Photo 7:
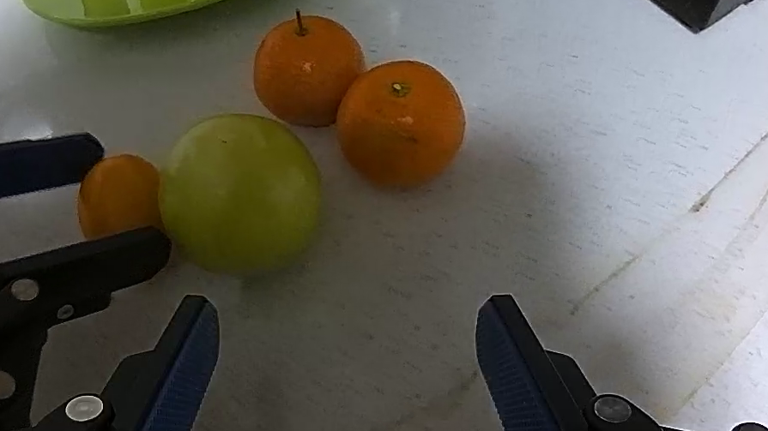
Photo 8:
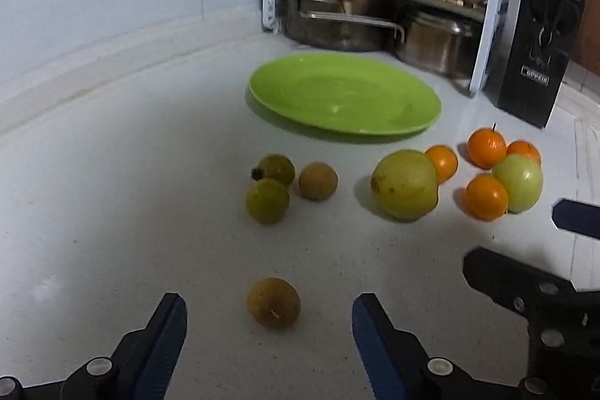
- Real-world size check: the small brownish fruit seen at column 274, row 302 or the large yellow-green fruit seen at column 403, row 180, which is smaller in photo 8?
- The small brownish fruit
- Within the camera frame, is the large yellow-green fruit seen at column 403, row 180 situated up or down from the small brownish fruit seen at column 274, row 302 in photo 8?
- Up
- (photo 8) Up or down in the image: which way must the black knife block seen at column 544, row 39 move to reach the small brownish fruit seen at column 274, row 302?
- Down
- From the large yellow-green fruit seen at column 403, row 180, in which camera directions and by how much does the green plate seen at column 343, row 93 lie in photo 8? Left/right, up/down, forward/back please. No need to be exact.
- Left by 1 mm / up by 119 mm / forward by 169 mm
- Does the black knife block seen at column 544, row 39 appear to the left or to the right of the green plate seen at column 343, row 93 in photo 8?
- Right
